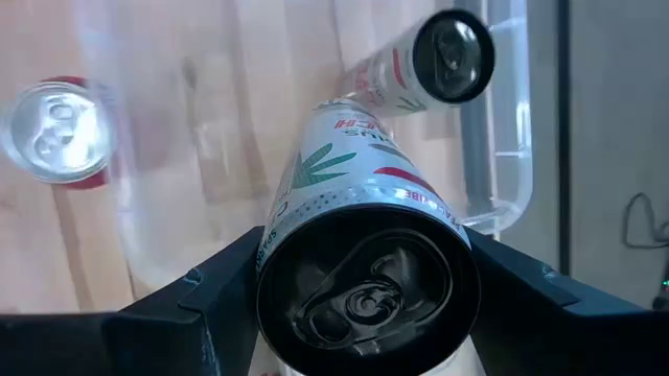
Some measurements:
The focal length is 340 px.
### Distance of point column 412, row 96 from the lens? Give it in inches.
8.5 in.

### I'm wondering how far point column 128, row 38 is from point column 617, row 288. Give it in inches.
83.5 in.

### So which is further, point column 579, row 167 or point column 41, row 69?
Point column 579, row 167.

